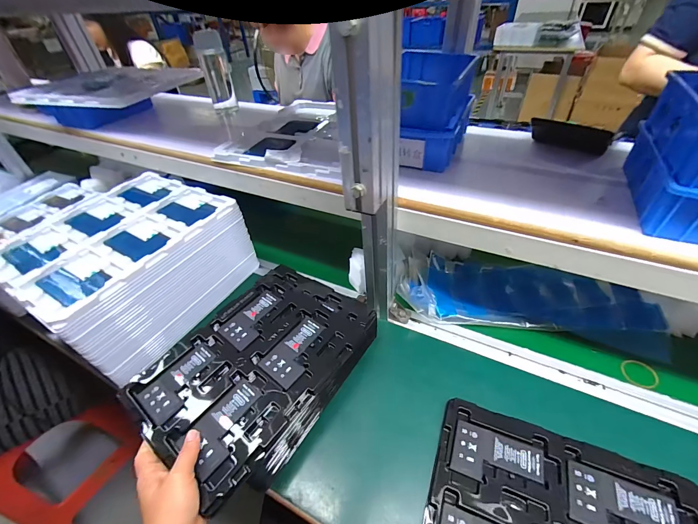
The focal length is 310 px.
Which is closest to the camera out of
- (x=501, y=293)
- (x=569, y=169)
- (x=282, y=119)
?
(x=569, y=169)

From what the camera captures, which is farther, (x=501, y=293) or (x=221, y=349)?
(x=501, y=293)

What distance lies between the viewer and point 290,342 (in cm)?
46.5

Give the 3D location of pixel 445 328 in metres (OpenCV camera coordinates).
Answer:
(0.171, 0.117, 0.553)

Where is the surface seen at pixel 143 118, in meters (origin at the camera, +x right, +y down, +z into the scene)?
(-0.530, -0.369, 0.809)

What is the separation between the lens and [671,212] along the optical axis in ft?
1.070

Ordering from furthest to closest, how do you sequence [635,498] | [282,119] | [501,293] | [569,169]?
[282,119], [501,293], [569,169], [635,498]

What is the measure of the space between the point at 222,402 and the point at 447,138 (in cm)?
47.4

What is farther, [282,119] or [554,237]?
[282,119]

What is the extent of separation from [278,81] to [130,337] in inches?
44.80

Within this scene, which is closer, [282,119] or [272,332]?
[272,332]

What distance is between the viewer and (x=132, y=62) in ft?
5.175

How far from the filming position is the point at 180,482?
1.054 ft

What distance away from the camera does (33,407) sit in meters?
0.696

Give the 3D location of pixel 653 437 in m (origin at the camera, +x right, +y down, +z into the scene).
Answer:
(0.393, 0.227, 0.406)

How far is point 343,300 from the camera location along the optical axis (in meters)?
0.527

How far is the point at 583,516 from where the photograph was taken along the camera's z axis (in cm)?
34.4

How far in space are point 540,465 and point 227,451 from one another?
0.377 metres

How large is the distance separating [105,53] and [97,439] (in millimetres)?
1673

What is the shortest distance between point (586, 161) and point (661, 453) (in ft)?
1.336

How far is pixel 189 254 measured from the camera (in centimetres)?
53.8

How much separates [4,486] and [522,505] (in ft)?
3.666

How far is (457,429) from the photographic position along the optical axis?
41.7 centimetres
